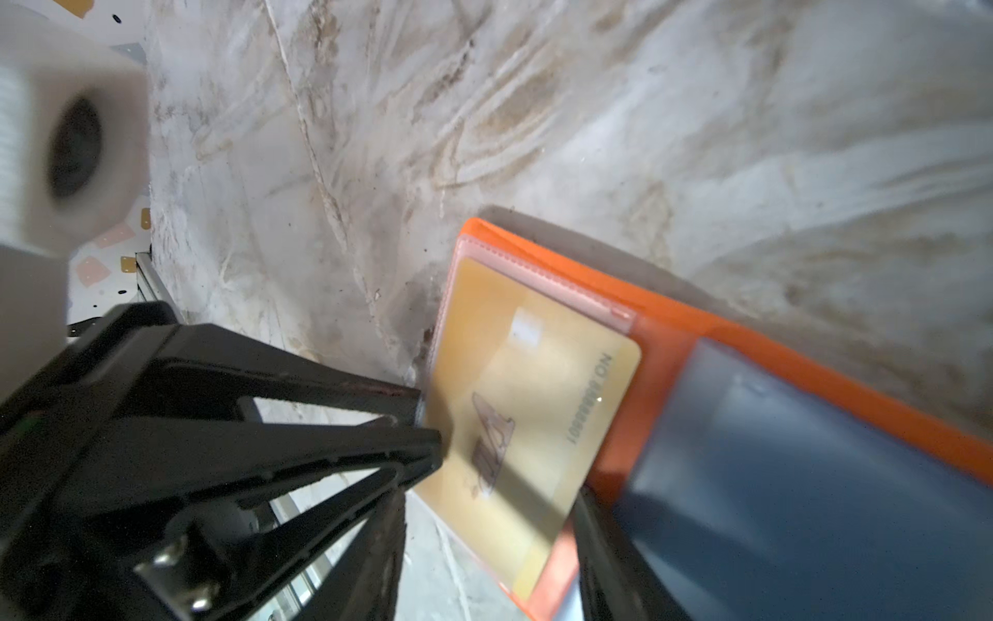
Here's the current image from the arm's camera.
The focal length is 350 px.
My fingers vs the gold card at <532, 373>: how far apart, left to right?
0.5 inches to the right
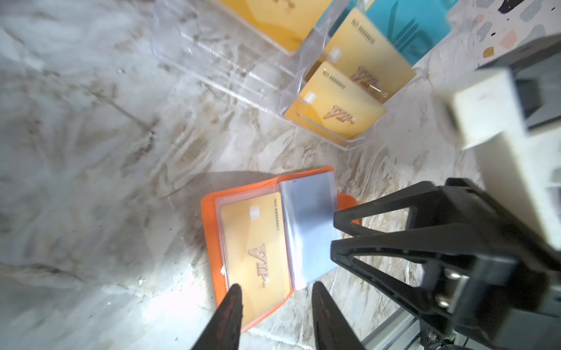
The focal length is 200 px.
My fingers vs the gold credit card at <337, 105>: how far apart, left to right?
2.3 inches to the right
